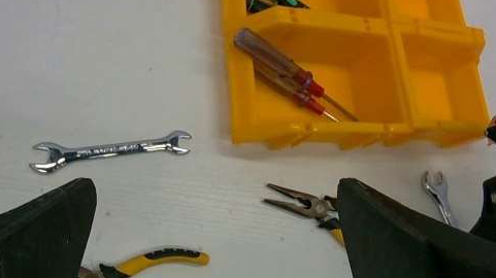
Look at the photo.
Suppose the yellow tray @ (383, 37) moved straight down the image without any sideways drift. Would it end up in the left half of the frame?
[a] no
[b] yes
a
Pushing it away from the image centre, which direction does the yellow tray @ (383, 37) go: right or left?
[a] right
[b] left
a
